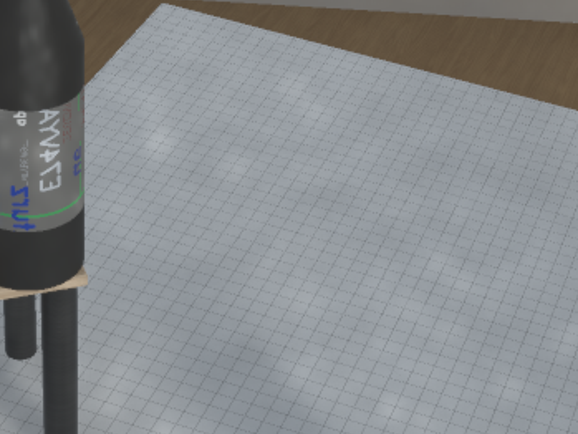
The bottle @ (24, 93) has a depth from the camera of 827 mm.
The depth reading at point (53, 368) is 954 mm.
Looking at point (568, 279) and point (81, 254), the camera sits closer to point (81, 254).
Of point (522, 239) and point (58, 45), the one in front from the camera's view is point (58, 45).
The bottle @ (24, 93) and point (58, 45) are 29 mm apart.
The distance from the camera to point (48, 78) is 826 mm.
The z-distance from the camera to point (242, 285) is 1157 mm.
